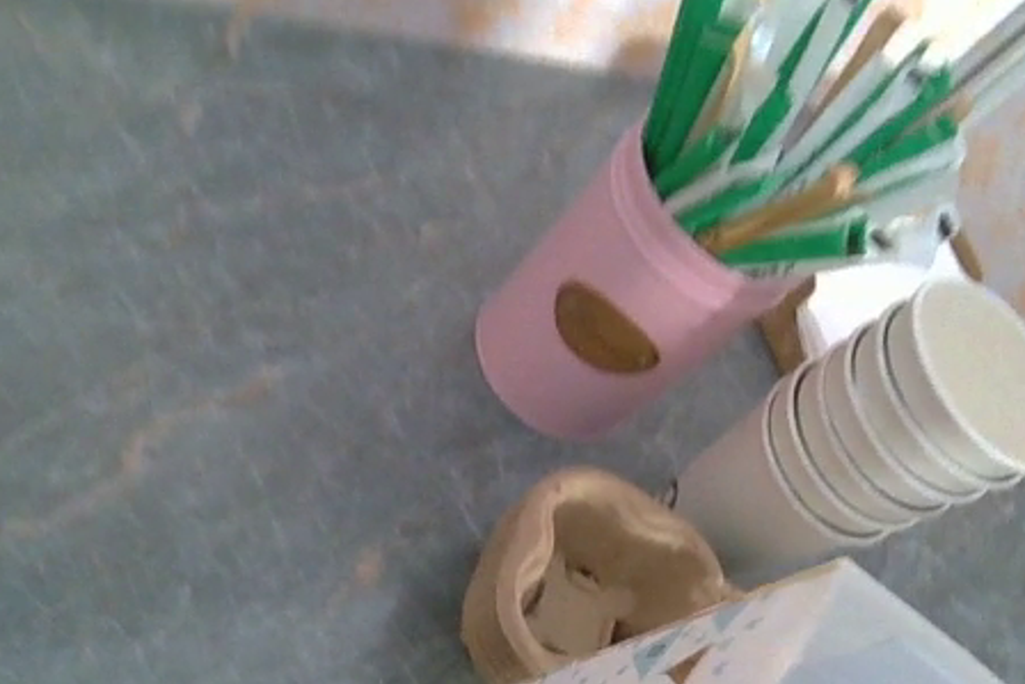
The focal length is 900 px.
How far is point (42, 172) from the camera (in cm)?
42.1
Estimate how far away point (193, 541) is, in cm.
38.4
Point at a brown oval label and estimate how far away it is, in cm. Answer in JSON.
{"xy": [600, 335], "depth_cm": 42.4}
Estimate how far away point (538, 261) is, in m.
0.446
